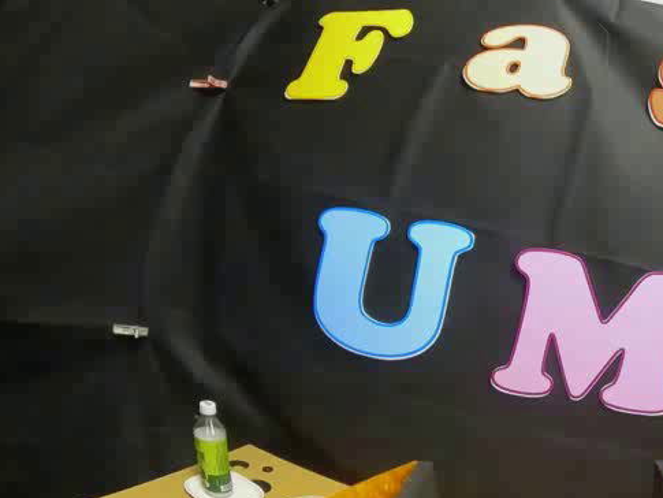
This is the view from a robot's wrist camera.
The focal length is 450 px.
(1) point (187,216) or point (418,51) nearer to camera
Solution: point (418,51)
(2) Give me the range from the camera to point (207,118). Measure in centimeters. Just the number.
Solution: 111.5
(3) In this picture, how far from the camera is point (360,82) (centimeters)? Just the number.
Solution: 91.7
(4) Along the viewing direction, how far away is point (499,210) (centimeters)? Just the number.
Solution: 74.4
(5) What depth would a depth sensor at the camera report for point (238,60) (centimeters)? Just the number.
Solution: 112.2
